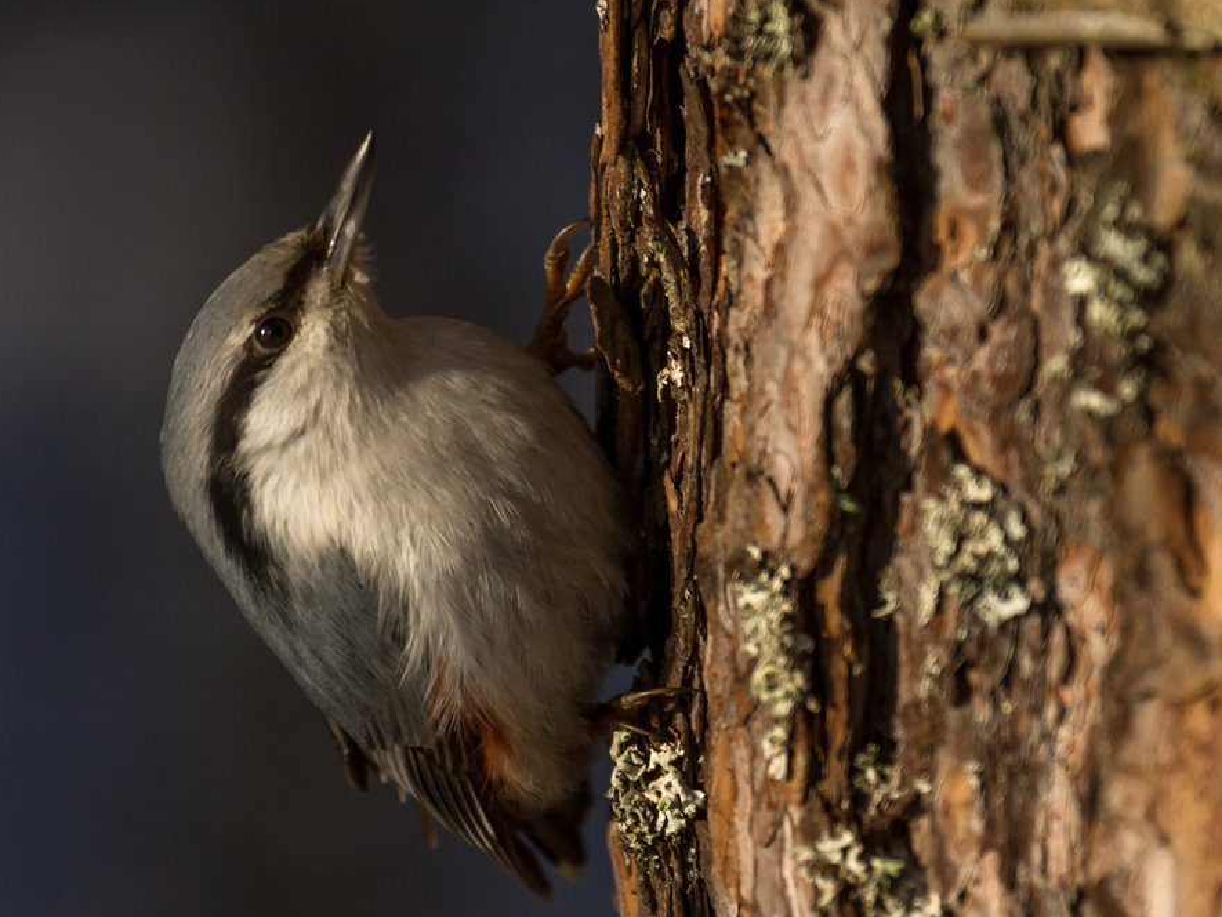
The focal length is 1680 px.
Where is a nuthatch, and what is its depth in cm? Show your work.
Location: (406, 532)
Opposite edges: (261, 254), (579, 863)
Span in pixels = √((579 − 261)² + (863 − 254)²) = 687 px
Real span ≈ 9.2 cm
Distance from the camera = focal length × real span / span in pixels = 1680 × 9.2 / 687 = 22.5 cm
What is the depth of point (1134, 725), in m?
0.15
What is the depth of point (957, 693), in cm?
16.1
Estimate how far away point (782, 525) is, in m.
0.17
